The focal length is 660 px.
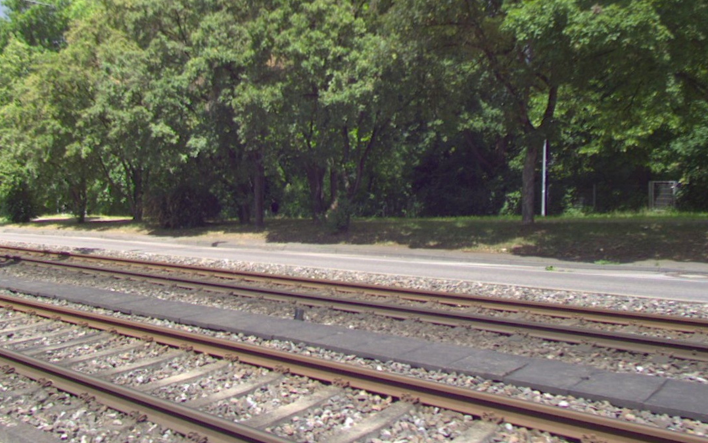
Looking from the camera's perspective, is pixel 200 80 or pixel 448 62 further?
pixel 200 80

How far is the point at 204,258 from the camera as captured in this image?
1631 cm

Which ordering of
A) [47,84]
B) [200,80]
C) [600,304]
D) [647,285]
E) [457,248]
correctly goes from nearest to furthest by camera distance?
[600,304] → [647,285] → [457,248] → [200,80] → [47,84]

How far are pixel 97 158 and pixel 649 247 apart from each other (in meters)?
23.7

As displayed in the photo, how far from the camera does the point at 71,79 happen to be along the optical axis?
84.3 ft

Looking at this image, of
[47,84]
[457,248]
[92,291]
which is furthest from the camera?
[47,84]

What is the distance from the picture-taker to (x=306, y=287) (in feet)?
35.6

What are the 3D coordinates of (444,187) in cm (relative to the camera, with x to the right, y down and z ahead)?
(519, -191, 3898)

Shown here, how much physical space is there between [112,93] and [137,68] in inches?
69.4

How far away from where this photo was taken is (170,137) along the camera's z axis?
73.1 feet

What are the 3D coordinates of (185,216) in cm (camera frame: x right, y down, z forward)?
(-692, -17, 2627)

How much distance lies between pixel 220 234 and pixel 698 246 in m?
15.4

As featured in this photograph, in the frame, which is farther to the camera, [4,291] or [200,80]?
[200,80]

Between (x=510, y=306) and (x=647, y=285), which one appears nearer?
(x=510, y=306)

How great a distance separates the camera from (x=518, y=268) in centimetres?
1409

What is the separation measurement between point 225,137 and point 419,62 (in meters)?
9.56

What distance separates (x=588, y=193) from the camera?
33794mm

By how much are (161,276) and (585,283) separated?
6.99 meters

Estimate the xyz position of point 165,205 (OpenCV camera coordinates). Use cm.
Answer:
(-768, -62, 2609)

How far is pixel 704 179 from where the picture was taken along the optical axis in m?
26.6

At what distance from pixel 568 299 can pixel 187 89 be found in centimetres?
1544

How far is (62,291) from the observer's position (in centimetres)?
970

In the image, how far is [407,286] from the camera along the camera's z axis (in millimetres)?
10331
